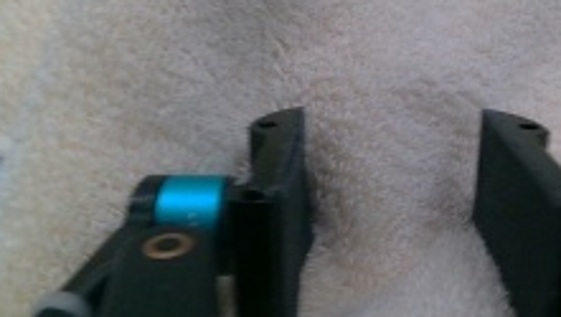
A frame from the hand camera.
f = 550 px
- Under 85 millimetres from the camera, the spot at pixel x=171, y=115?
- No
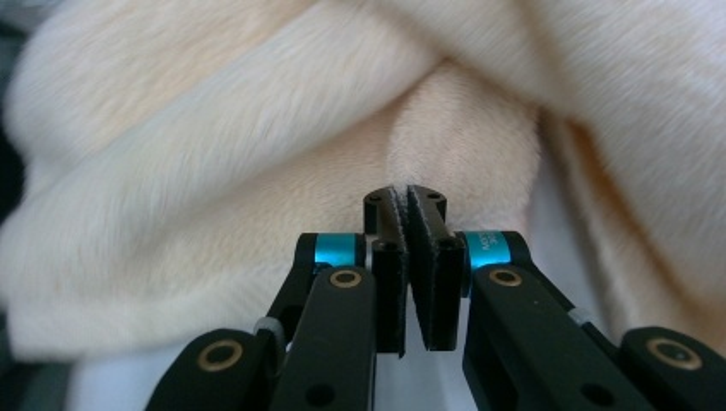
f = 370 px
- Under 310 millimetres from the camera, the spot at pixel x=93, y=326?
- Yes
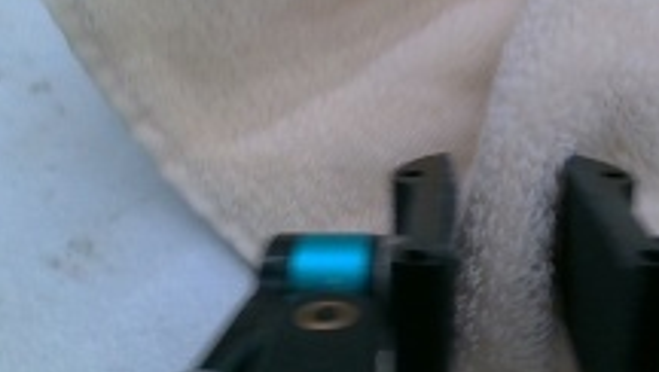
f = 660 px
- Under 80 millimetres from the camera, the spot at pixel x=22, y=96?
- No
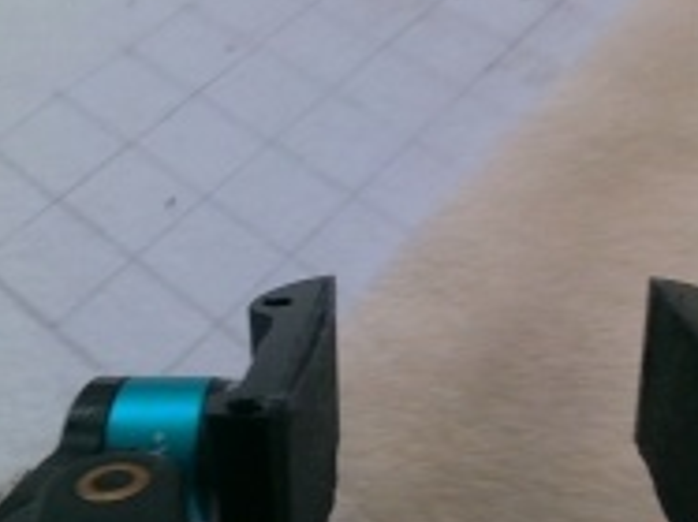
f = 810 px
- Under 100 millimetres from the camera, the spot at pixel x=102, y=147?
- No
